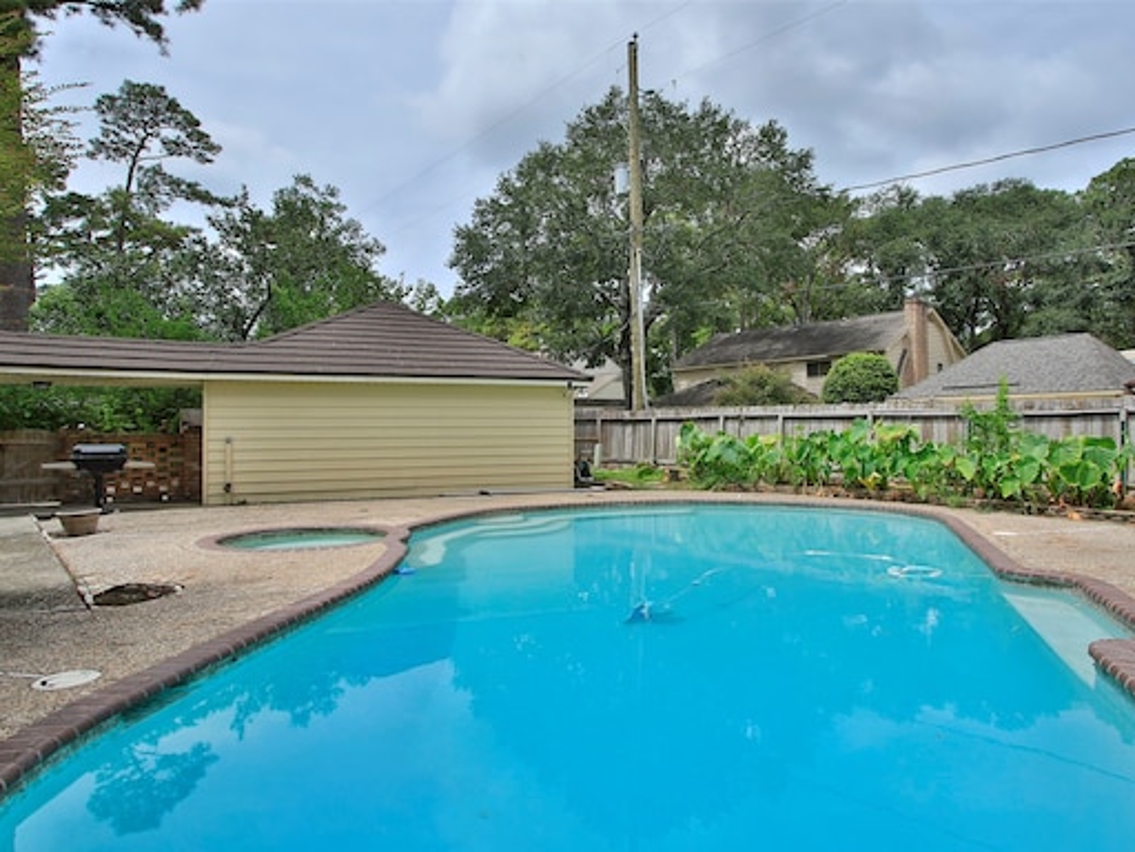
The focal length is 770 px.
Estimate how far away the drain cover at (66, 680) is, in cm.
375.0
